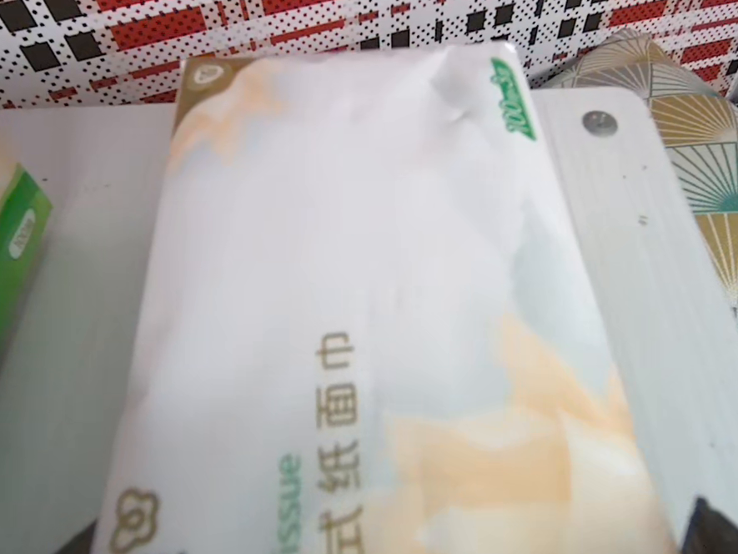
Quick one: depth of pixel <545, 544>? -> 8.2 cm.
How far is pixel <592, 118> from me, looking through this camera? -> 19.8 cm.
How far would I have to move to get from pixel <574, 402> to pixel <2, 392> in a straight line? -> 14.7 cm.
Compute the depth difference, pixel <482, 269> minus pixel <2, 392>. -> -5.6 cm.
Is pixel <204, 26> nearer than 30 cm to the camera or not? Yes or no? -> No.
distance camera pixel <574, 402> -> 9.2 cm.
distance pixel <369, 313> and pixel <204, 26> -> 41.6 cm.
